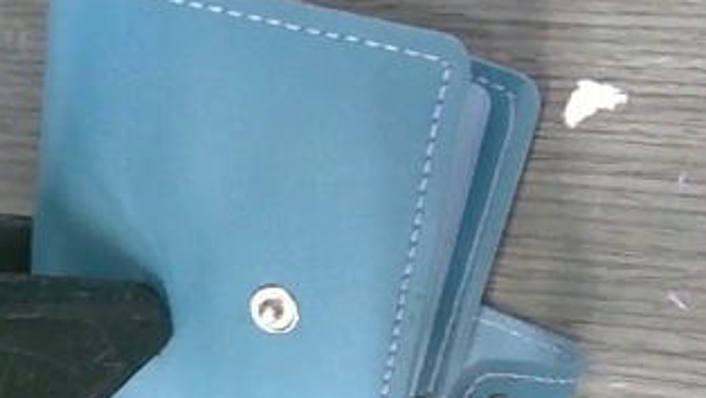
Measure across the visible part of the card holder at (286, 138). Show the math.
True size ≈ 8.0 cm
Edge pixels: (35, 235), (488, 268)
Apparent size = √((488 − 35)² + (268 − 235)²) = 454 px
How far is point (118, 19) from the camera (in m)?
0.149
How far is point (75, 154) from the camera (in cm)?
16.1
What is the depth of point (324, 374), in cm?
16.9
